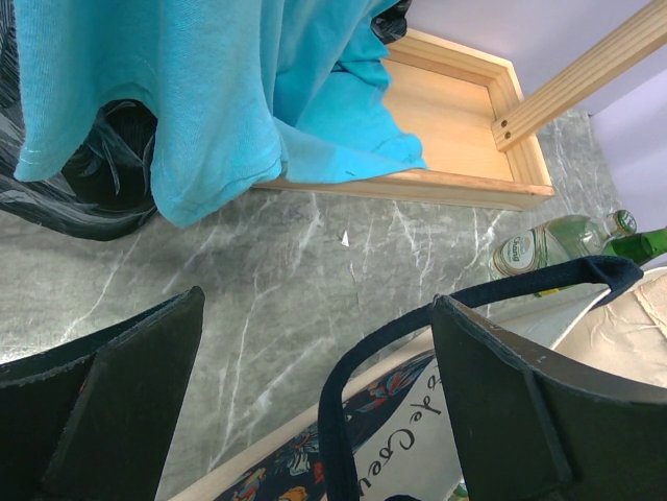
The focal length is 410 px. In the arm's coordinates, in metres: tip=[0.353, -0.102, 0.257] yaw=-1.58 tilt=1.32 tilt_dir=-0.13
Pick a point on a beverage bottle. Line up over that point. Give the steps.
Beverage bottle: pixel (570, 237)
Going straight down, the gripper lands at: (203, 375)
Gap right in the picture ≈ 0.349 m
Gap up in the picture ≈ 0.153 m
Picture right, in the arm's axes = (cos(yaw), sin(yaw)) = (cos(-1.58), sin(-1.58)) = (-0.009, -1.000)
Picture up, in the arm's axes = (-sin(yaw), cos(yaw)) = (1.000, -0.009)
Move = gap right * picture right + gap up * picture up = 0.349 * (-0.009, -1.000) + 0.153 * (1.000, -0.009) = (0.150, -0.350) m
Target = tip + move = (0.353, -0.102) + (0.150, -0.350) = (0.503, -0.452) m
Distance to move = sqrt(0.150^2 + (-0.350)^2) = 0.381 m
Lined up already (within 0.02 m)? 0.381 >= 0.02, so no
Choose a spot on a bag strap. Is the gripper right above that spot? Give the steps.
Bag strap: pixel (617, 271)
Going straight down, the gripper lands at: (203, 375)
Gap right in the picture ≈ 0.171 m
Gap up in the picture ≈ 0.037 m
Picture right, in the arm's axes = (cos(yaw), sin(yaw)) = (cos(-1.58), sin(-1.58)) = (-0.009, -1.000)
Picture up, in the arm's axes = (-sin(yaw), cos(yaw)) = (1.000, -0.009)
Move = gap right * picture right + gap up * picture up = 0.171 * (-0.009, -1.000) + 0.037 * (1.000, -0.009) = (0.035, -0.171) m
Target = tip + move = (0.353, -0.102) + (0.035, -0.171) = (0.388, -0.273) m
Distance to move = sqrt(0.035^2 + (-0.171)^2) = 0.175 m
Lined up (within 0.02 m)? 0.175 >= 0.02, so no
